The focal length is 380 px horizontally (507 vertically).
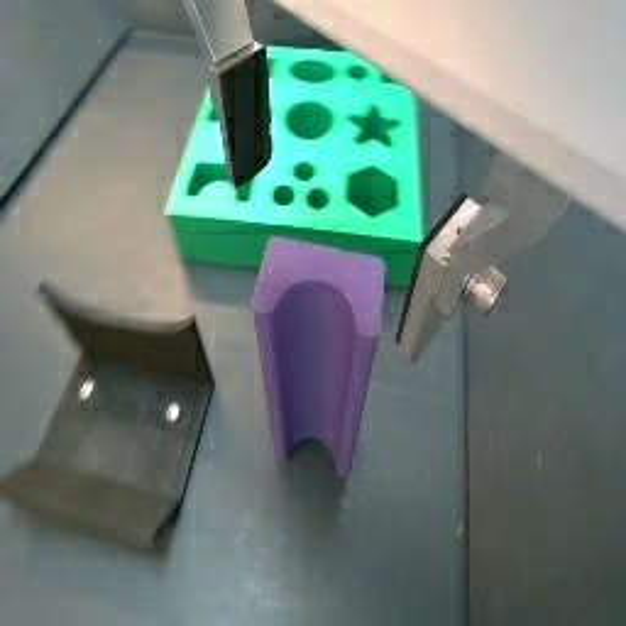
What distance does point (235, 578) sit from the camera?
0.260 metres

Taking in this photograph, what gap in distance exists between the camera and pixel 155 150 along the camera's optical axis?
460 mm

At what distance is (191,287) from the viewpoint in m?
0.369

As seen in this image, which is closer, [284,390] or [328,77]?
[284,390]

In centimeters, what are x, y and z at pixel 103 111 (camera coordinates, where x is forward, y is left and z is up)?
(49.6, 26.5, 19.9)

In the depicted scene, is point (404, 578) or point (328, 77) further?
point (328, 77)

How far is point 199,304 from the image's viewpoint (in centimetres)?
36.0

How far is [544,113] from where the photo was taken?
0.211 feet

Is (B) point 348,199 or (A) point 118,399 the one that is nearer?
(A) point 118,399

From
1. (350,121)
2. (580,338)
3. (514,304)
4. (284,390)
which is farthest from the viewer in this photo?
(350,121)

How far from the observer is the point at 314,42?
54.9 cm

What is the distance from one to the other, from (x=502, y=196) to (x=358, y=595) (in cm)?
23.2

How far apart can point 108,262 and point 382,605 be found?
337 millimetres

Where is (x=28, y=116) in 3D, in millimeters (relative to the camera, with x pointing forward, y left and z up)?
(452, 332, 177)

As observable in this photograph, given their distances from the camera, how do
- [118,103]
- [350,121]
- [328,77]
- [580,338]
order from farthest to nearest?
1. [118,103]
2. [328,77]
3. [350,121]
4. [580,338]

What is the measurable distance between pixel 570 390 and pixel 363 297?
17.2 centimetres

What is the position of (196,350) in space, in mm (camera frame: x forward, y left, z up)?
(282, 80, -21)

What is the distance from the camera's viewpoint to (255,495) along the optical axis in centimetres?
28.4

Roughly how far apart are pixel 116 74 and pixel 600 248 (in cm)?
58.9

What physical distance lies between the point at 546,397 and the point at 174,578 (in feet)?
0.892

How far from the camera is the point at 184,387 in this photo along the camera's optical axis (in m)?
0.314

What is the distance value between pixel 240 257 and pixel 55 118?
30.6 centimetres

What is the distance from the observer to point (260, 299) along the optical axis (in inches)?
6.92
